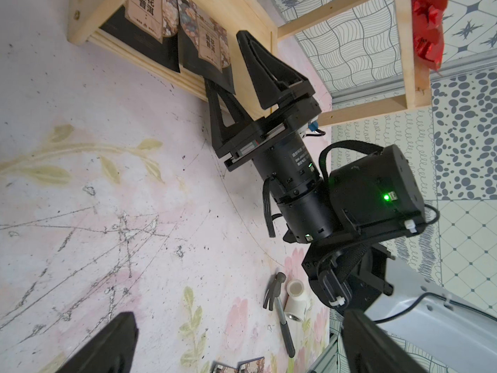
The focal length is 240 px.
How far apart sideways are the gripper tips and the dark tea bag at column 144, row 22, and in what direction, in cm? 8 cm left
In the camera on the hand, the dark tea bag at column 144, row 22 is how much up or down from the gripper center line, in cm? 12 cm up
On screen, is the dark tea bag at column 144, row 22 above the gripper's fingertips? yes
